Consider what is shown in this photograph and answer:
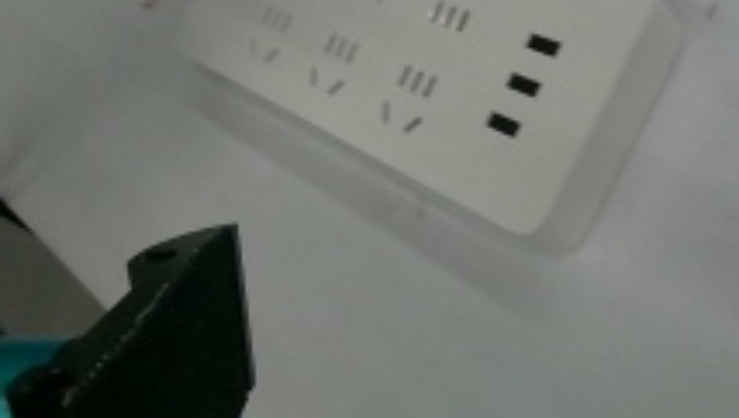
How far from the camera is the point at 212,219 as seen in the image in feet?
1.165

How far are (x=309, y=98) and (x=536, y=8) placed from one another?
9.7 cm

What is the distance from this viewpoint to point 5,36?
527mm

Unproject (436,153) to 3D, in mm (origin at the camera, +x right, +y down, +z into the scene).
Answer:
(23, -18, 248)

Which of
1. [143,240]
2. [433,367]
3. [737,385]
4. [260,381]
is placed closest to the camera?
[737,385]

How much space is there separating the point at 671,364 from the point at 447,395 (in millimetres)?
79

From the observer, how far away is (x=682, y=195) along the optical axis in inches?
8.70

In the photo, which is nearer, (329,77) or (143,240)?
(329,77)

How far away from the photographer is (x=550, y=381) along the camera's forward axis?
0.234 meters

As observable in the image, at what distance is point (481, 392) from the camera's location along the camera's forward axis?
0.249 metres

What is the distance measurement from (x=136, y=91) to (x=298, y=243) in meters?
0.156

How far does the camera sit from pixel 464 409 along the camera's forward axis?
252mm

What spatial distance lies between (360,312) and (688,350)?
12.5cm

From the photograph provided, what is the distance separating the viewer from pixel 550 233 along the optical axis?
0.224m

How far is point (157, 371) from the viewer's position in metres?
0.079

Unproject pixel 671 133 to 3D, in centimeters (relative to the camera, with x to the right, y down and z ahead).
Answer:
(9.6, -2.4, 22.7)

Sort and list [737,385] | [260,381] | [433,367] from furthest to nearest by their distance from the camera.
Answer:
1. [260,381]
2. [433,367]
3. [737,385]

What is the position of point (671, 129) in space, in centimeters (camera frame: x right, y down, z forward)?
(9.6, -2.5, 22.8)

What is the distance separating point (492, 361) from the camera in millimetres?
250

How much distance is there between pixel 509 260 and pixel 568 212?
1.44 inches

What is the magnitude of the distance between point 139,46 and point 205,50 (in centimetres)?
10.2

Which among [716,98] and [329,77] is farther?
[329,77]

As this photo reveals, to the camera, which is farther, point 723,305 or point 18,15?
point 18,15
